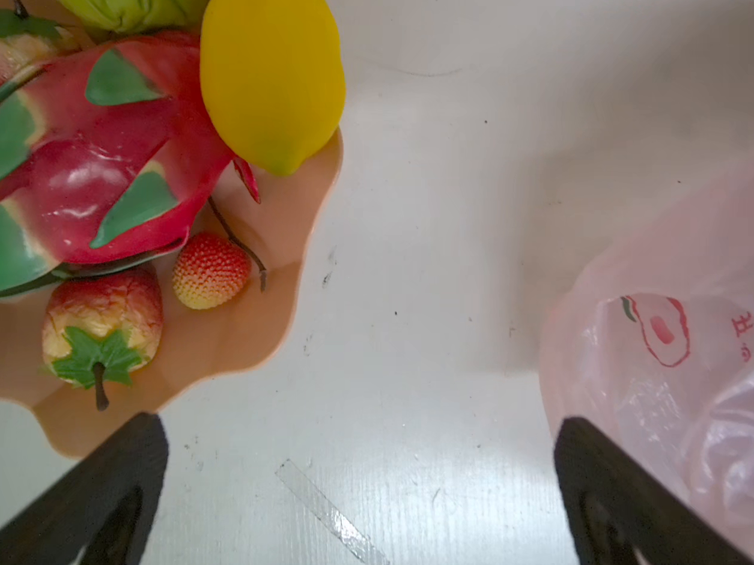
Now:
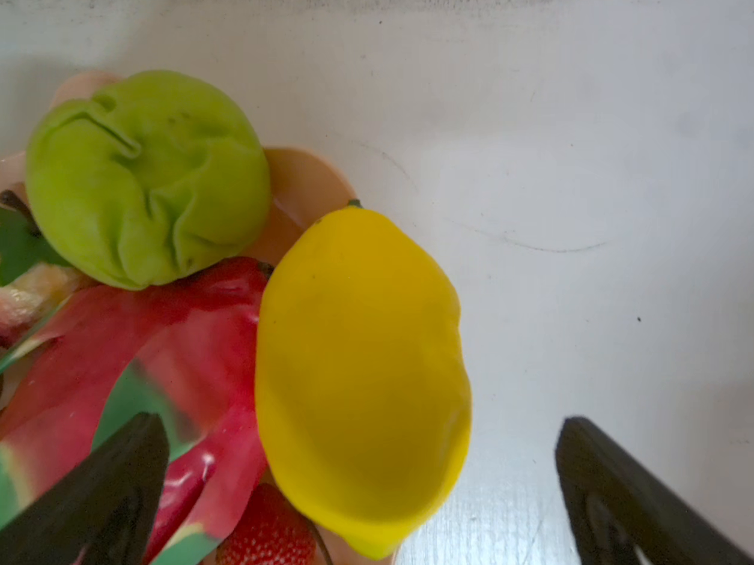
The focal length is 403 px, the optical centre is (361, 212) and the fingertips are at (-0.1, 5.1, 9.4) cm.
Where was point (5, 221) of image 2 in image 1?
out of view
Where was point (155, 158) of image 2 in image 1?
out of view
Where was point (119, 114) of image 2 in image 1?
out of view
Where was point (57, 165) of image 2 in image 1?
out of view
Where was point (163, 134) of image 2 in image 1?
out of view
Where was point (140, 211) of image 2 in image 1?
out of view
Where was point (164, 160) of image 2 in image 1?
out of view
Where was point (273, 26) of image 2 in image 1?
out of view
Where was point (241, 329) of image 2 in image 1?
[188, 58]
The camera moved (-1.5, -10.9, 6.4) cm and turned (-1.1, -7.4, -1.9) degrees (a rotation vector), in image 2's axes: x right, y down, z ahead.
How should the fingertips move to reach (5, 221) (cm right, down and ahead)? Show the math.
In image 1: out of view, so can't triangulate
Depth by eye ≈ 15.1 cm
Right of the camera = (x - centre x) × depth / focal length = (5 - 361) × 15.1 / 403 = -13.3 cm
Down from the camera = (y - centre y) × depth / focal length = (221 - 212) × 15.1 / 403 = 0.3 cm
From the fingertips = (right, down, depth) - fingertips = (-13.3, 0.3, 15.1) - (-0.1, 5.1, 9.4) = (-13.2, -4.8, 5.7) cm
Between the fingers? no
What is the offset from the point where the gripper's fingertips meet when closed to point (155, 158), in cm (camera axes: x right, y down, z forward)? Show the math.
In image 1: out of view, so can't triangulate
Depth by eye ≈ 11.2 cm
Right of the camera = (x - centre x) × depth / focal length = (155 - 361) × 11.2 / 403 = -5.7 cm
Down from the camera = (y - centre y) × depth / focal length = (158 - 212) × 11.2 / 403 = -1.5 cm
From the fingertips = (right, down, depth) - fingertips = (-5.7, -1.5, 11.2) - (-0.1, 5.1, 9.4) = (-5.6, -6.6, 1.8) cm
Between the fingers? no
